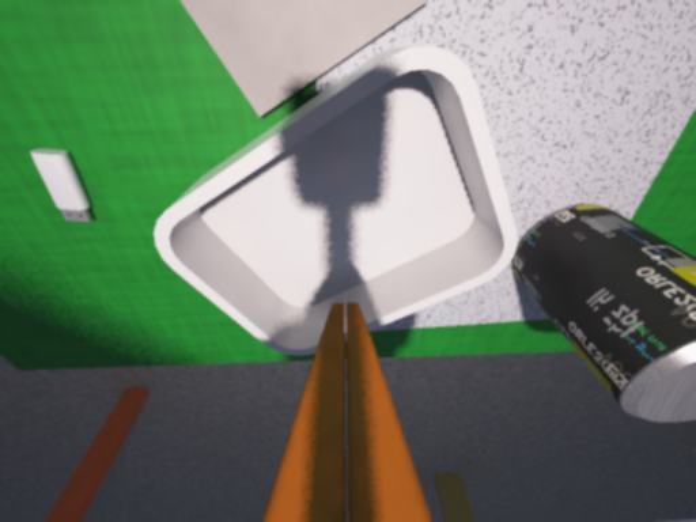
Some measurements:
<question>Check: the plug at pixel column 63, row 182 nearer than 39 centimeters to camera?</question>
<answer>yes</answer>
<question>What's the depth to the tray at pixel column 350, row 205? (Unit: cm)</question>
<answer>Roughly 18.6 centimeters.</answer>
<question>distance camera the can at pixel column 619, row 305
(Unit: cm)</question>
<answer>The depth is 14.1 centimeters.</answer>
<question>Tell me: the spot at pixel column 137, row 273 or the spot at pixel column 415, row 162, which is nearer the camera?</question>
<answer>The spot at pixel column 415, row 162 is in front.</answer>
